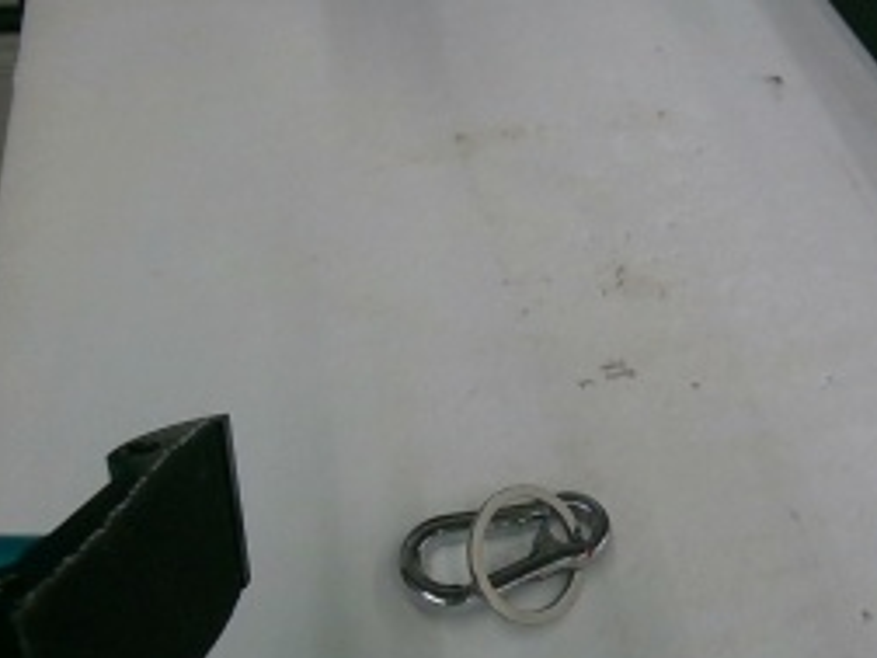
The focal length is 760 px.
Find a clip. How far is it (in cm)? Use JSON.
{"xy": [520, 510], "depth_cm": 17.5}
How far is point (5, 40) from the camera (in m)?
1.33
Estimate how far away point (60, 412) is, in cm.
18.6
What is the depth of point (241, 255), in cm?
21.4
